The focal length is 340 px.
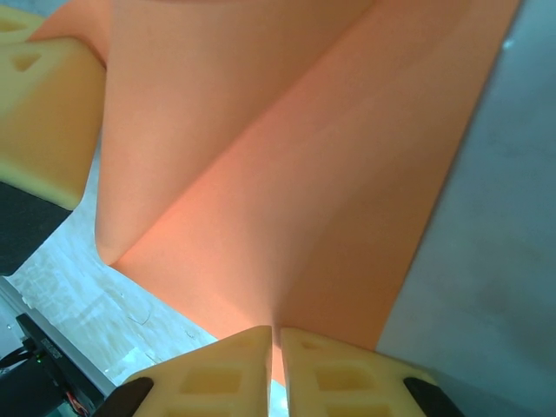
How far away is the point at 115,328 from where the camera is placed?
0.625 feet

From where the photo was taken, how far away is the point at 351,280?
0.069 m

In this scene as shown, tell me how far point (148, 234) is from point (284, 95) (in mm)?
77

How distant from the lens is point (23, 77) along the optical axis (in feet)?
0.222

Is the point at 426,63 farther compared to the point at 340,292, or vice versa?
the point at 340,292

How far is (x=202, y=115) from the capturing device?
0.245 feet

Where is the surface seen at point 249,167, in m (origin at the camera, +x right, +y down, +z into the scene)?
(-0.006, -0.010, 0.073)

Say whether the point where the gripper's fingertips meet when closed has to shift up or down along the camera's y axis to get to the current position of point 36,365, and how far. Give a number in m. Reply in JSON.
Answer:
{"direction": "down", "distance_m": 0.121}

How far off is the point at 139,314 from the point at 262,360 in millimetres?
105

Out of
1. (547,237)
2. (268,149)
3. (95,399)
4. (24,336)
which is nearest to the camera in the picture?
(547,237)

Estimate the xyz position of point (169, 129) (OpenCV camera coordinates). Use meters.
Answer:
(-0.026, -0.020, 0.083)

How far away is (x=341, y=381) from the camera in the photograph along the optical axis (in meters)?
0.072

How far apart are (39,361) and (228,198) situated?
385 mm

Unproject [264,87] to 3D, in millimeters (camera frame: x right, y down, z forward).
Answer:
(-3, -23, 62)

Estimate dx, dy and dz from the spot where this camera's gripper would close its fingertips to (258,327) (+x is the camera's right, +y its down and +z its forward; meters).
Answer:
(-0.006, -0.006, -0.007)

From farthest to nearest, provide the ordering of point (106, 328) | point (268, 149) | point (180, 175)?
point (106, 328) > point (180, 175) > point (268, 149)

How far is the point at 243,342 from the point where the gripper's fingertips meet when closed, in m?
0.017

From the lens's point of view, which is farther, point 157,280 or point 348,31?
point 157,280

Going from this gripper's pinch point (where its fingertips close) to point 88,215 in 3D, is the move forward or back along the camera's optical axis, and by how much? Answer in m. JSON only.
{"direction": "forward", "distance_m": 0.051}

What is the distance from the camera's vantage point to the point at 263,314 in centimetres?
9.3

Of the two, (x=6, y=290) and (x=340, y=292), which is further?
(x=6, y=290)

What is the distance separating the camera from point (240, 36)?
0.061m

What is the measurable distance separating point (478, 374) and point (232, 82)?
0.070m

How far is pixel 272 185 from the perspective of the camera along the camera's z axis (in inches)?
2.80

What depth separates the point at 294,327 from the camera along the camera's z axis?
3.41 inches

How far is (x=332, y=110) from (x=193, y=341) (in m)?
0.108
